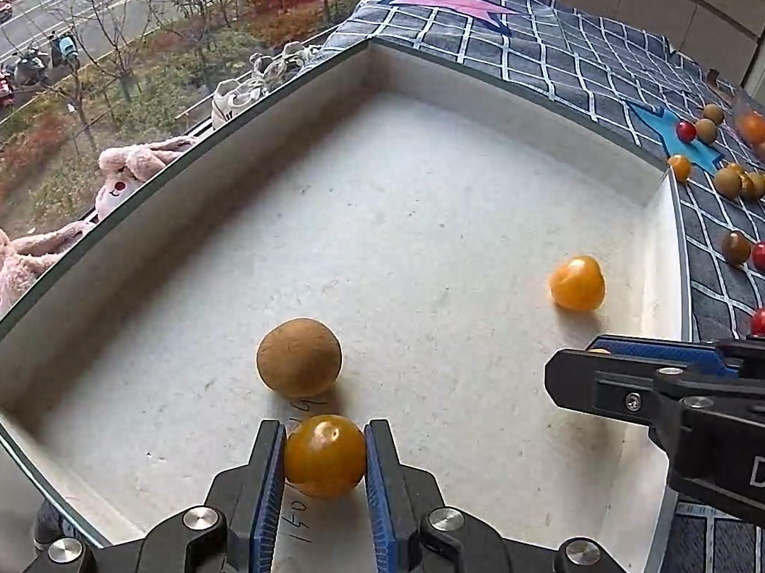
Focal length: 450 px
Operator: If someone named the wrong side of the orange tomato seen at 577,282 for the white box lid from the camera's view, which side would the error say: left or right?
Robot: right
Operator: Counting the orange tomato seen at 577,282 and the white box lid, how many lie further right in the image than the white box lid: none or one?
Robot: one
Operator: Turn the image a quarter turn anticlockwise: which of the white box lid or the brown fruit seen at 297,357 is then nearer the right-hand edge?
Robot: the brown fruit
Operator: In a y-up frame laid over the photo, is the y component of the offset vector from the brown fruit seen at 297,357 toward the white box lid negative or positive?
Robot: positive
